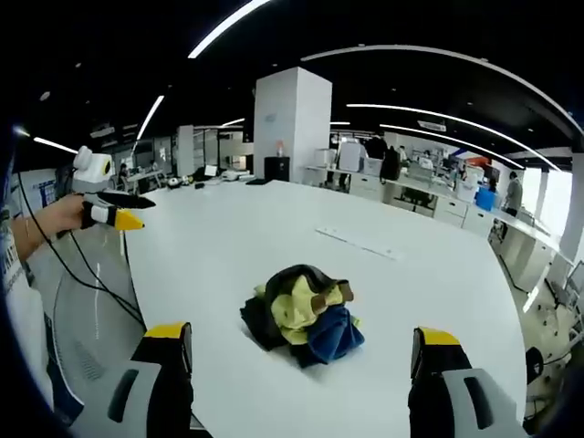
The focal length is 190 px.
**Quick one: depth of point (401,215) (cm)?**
85.8 cm.

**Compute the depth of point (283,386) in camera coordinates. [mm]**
200 mm.

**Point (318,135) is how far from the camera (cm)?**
326.0 cm.

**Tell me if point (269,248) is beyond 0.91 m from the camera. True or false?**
False.

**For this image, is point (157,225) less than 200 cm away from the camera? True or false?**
True.

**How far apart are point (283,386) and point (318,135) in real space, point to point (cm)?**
372.5 cm.

